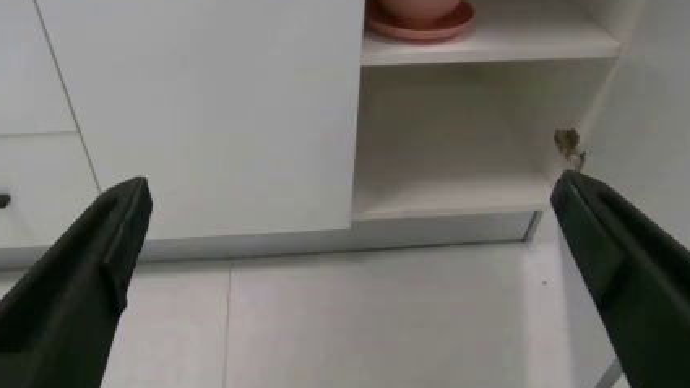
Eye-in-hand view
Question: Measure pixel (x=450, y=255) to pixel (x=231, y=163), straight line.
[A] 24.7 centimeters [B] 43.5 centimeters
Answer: [B] 43.5 centimeters

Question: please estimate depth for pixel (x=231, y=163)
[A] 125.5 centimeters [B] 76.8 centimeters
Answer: [B] 76.8 centimeters

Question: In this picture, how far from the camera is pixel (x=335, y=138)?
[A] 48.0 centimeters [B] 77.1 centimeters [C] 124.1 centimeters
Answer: [B] 77.1 centimeters

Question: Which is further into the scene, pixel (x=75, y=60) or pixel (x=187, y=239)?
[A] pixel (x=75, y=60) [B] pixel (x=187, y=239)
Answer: [B] pixel (x=187, y=239)

